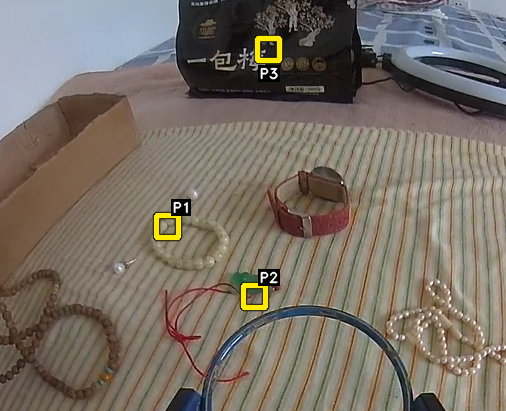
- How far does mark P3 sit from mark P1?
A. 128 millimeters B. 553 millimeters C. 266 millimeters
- C
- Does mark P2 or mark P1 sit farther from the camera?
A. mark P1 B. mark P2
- A
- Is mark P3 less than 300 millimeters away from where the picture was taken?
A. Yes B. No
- B
